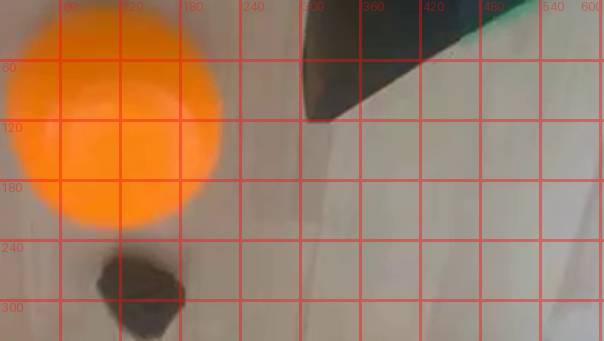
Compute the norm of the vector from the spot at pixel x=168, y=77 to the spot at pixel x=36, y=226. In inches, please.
3.1
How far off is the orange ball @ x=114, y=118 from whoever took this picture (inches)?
5.5
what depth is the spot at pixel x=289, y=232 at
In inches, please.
8.6
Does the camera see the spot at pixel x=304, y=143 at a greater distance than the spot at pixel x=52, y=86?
yes
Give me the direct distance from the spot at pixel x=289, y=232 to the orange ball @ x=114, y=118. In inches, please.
3.6
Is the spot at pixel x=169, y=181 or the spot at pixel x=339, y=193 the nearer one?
spot at pixel x=169, y=181
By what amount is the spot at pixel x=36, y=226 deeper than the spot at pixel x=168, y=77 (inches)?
1.9
